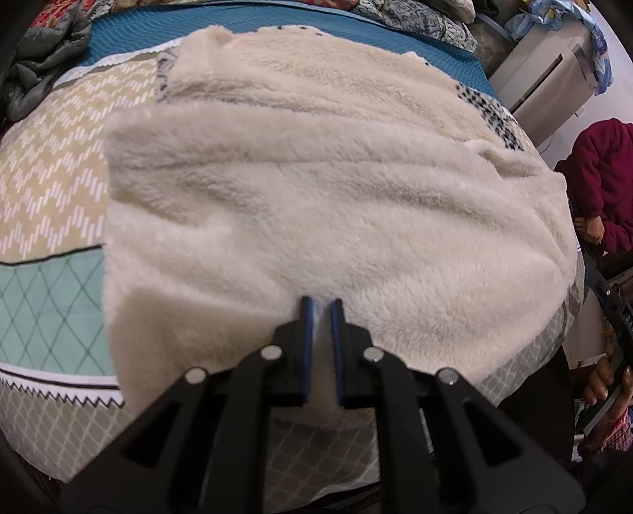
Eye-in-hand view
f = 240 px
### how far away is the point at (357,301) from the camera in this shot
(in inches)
4.3 in

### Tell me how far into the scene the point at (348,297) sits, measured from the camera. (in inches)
4.3 in

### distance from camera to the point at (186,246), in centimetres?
9.7 cm

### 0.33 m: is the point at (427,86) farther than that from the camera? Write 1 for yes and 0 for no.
0

